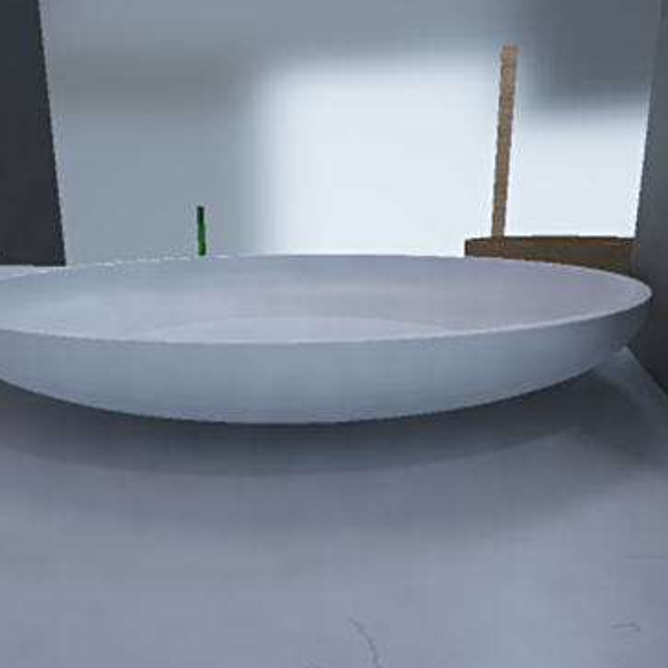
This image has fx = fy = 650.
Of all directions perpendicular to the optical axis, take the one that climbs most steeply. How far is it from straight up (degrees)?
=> 11
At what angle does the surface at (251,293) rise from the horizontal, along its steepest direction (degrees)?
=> 31
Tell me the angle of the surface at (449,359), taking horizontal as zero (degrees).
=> 79
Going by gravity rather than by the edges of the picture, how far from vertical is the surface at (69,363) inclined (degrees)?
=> 13
